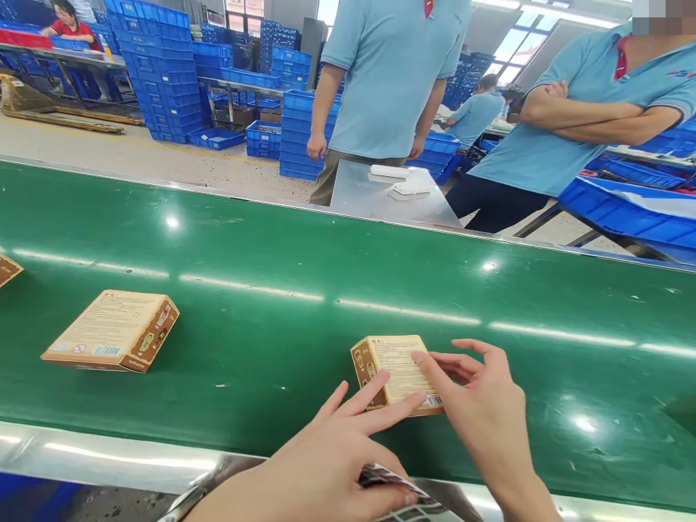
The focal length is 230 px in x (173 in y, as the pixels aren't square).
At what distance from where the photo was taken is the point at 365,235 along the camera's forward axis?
59.8 centimetres

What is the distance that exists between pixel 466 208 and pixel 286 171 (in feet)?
5.801

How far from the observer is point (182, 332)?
28.6 centimetres

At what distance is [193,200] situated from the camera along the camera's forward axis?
1.719 feet

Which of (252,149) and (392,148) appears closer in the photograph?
(392,148)

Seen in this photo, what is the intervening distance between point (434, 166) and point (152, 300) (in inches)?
102.55

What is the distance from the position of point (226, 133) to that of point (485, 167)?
303.8 centimetres

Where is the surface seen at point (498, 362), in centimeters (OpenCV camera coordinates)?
(14.9, 13.6, 26.1)

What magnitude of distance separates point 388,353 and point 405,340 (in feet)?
0.114

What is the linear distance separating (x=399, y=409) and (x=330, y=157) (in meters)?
1.263

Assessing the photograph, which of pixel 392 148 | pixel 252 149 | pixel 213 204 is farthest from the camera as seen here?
pixel 252 149

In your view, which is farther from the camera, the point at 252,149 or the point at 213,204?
the point at 252,149

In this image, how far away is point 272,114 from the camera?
111.53 inches

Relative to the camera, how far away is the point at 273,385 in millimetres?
269

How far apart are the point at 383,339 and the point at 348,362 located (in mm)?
77

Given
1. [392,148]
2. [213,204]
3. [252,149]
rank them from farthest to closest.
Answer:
[252,149]
[392,148]
[213,204]

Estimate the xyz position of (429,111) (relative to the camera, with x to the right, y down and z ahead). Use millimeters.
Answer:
(344, -867, 1115)

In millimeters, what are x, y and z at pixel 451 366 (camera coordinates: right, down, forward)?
(118, 163, 292)

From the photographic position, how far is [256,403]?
0.246 meters

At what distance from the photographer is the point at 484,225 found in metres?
1.344

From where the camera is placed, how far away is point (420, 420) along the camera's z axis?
0.294 meters

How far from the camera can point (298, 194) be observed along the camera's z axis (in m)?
2.119
